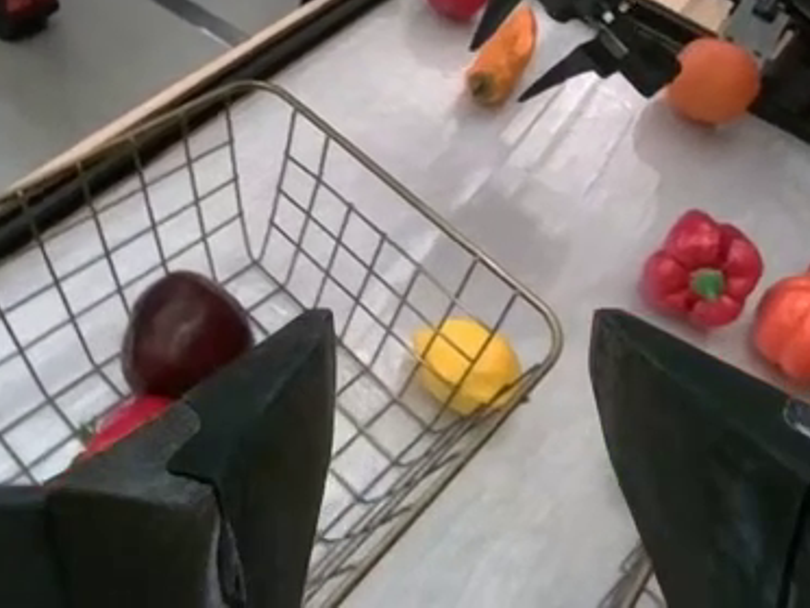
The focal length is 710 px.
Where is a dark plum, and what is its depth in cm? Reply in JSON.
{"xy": [186, 330], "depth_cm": 35.4}
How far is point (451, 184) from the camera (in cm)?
54.7
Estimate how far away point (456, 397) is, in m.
0.401
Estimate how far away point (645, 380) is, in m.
0.086
